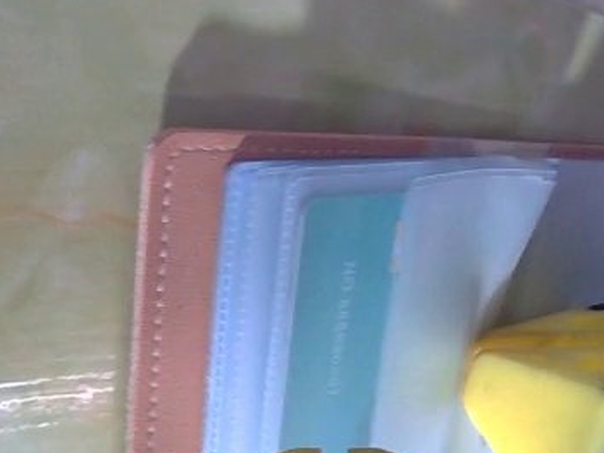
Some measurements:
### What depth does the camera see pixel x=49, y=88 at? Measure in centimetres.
Along the camera's viewing axis, pixel x=49, y=88 is 10.0 cm out.

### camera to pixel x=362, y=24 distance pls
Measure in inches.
The distance between the lens and pixel x=362, y=24 is 5.0 in.

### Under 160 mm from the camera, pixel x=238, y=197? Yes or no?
yes

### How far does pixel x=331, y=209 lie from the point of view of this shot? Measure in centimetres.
Pixel x=331, y=209 is at a depth of 12.2 cm.

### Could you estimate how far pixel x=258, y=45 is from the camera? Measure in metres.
From the viewpoint of this photo, pixel x=258, y=45 is 0.117 m away.

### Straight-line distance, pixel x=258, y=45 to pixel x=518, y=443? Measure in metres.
In the real scene, pixel x=258, y=45 and pixel x=518, y=443 are separated by 0.097 m, point to point.

